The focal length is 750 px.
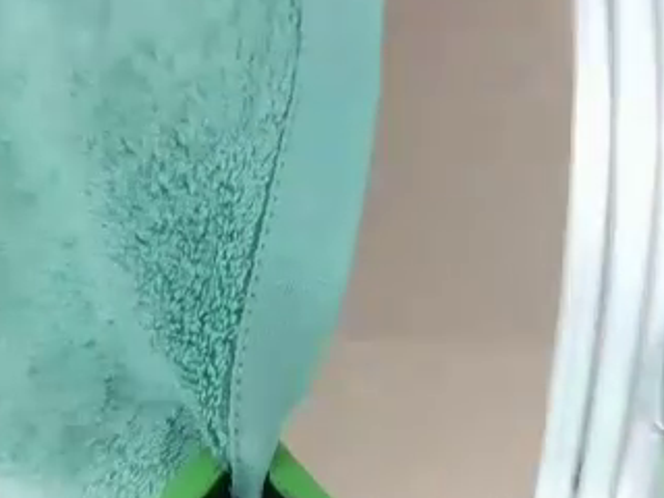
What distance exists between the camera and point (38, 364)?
23.3cm

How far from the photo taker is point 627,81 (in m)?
0.39

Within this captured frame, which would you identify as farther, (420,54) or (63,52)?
(420,54)

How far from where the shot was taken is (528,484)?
291 mm

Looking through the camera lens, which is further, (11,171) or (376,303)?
(376,303)

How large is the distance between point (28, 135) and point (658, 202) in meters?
0.34

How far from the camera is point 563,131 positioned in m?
0.26

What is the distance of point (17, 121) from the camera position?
214 millimetres

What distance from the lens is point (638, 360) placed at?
0.43 m

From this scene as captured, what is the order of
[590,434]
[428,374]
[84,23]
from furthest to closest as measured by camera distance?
1. [590,434]
2. [428,374]
3. [84,23]

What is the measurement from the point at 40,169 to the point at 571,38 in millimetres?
182

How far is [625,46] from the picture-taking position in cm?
38.7

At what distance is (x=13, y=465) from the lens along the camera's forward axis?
24.0 centimetres

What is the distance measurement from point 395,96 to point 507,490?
0.16 m

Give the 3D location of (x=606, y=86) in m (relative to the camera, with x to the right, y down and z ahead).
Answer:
(0.153, -0.090, 0.392)

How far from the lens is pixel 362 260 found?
0.26m

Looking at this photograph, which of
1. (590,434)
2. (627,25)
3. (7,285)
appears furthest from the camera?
(590,434)

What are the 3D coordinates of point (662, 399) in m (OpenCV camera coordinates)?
(0.212, 0.093, 0.443)

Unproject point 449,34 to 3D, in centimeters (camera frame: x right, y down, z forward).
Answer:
(4.0, -7.2, 24.4)

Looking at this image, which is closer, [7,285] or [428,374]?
[7,285]

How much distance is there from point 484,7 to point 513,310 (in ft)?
0.35

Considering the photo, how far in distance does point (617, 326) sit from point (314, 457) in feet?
0.77

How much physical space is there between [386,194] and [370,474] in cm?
10.9
